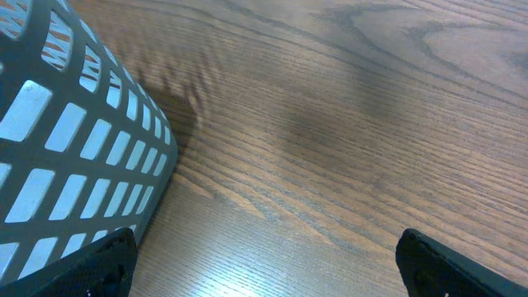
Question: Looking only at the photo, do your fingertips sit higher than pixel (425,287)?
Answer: yes

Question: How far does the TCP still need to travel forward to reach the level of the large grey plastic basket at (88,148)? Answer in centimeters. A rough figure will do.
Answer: 6 cm

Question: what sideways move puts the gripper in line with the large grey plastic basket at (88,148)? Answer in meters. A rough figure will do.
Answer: 0.10 m left

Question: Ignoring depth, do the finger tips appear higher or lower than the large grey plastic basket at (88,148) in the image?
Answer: lower

